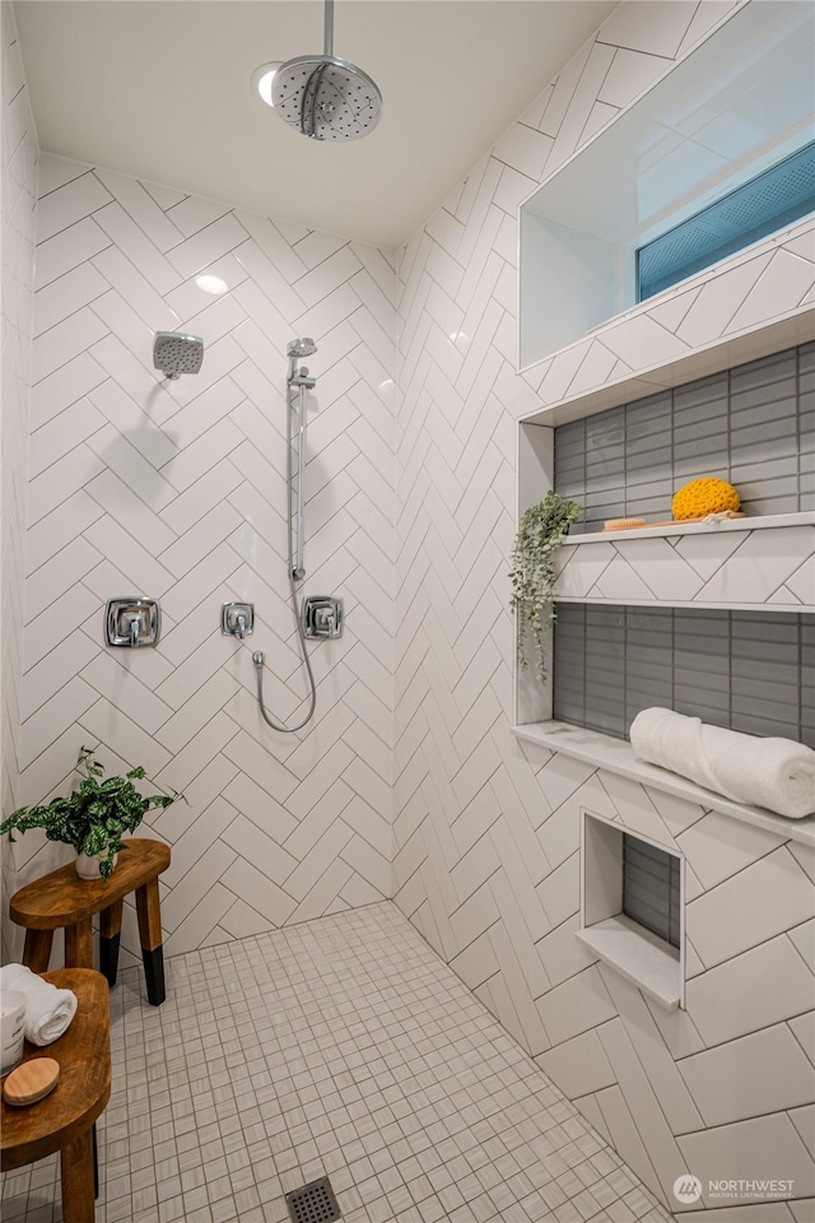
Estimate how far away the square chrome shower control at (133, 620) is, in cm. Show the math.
Opposite edges: (105, 622), (161, 622)
Real size ≈ 19.6 cm
Apparent size = 161 - 105 = 56 px
Focal length ≈ 600 px
Distance = focal length × real size / apparent size = 600 × 19.6 / 56 = 210.0 cm
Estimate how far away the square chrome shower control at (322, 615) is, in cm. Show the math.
Opposite edges: (322, 595), (323, 640)
Real size ≈ 18.1 cm
Apparent size = √((323 - 322)² + (640 - 595)²) = 45 px
Distance = focal length × real size / apparent size = 600 × 18.1 / 45 = 241.3 cm
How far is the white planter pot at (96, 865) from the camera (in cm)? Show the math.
Opposite edges: (75, 864), (117, 863)
Real size ≈ 12.2 cm
Apparent size = √((117 - 75)² + (864 - 863)²) = 42 px
Distance = focal length × real size / apparent size = 600 × 12.2 / 42 = 174.3 cm
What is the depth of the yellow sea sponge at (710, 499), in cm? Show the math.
Opposite edges: (670, 507), (739, 496)
Real size ≈ 14.7 cm
Apparent size = √((739 - 670)² + (507 - 496)²) = 70 px
Distance = focal length × real size / apparent size = 600 × 14.7 / 70 = 126.0 cm
